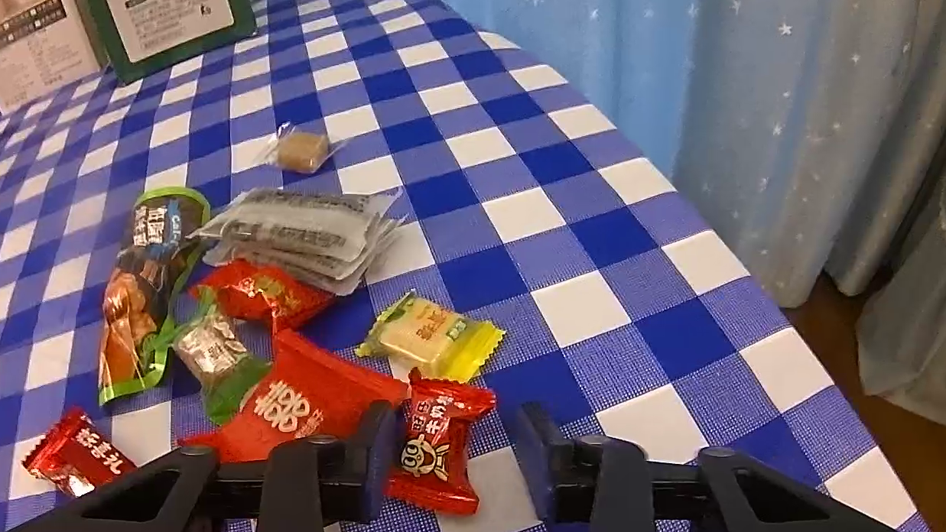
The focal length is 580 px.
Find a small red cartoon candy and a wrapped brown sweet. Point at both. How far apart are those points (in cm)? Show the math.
Small red cartoon candy: pixel (437, 442), depth ~ 15.9 cm
Wrapped brown sweet: pixel (303, 151), depth ~ 28.3 cm
Difference in the image plane ~ 13.3 cm
Depth difference = 28.3 - 15.9 = 12.4 cm
Total distance = sqrt(difference in the image plane**2 + depth difference**2) = sqrt(13.3**2 + 12.4**2) = 18.2 cm
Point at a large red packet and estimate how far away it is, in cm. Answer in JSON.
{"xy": [318, 400], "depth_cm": 16.3}
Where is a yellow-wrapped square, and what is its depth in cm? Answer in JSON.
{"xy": [429, 335], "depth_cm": 19.2}
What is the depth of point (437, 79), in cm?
33.2
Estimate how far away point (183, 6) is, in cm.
38.6
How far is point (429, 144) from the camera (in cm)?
28.8
